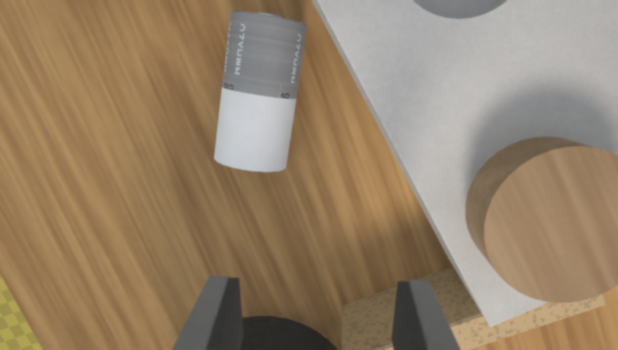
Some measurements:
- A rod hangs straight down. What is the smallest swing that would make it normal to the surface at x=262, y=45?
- about 5 degrees
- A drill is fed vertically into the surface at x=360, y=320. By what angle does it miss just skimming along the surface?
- about 0 degrees
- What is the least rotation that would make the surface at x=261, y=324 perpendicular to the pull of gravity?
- about 90 degrees
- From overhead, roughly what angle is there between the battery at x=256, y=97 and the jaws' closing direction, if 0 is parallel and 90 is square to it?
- about 81 degrees
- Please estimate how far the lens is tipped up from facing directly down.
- about 14 degrees
